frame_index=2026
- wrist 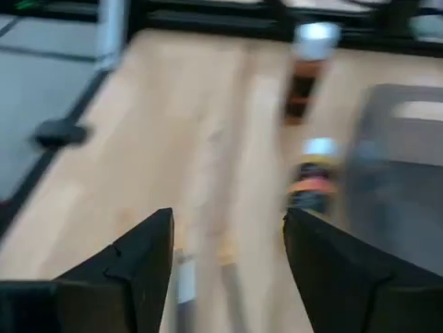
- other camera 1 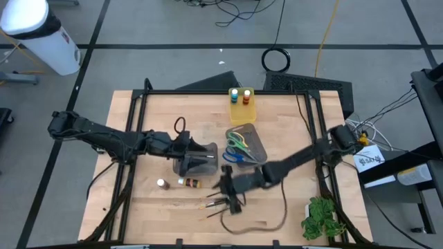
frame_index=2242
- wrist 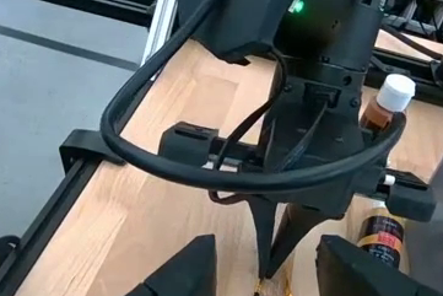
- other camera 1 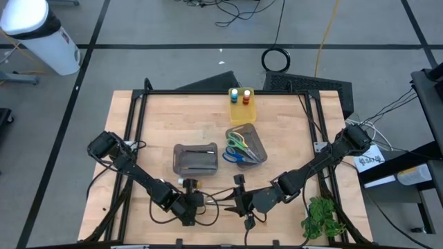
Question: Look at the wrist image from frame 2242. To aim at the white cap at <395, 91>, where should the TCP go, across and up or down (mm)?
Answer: right: 131 mm; up: 10 mm

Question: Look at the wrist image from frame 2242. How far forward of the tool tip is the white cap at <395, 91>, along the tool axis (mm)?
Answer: 245 mm

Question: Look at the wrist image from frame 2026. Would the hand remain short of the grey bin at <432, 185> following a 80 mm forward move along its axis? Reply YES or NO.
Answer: YES

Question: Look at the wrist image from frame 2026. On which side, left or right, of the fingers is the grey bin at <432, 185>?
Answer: right

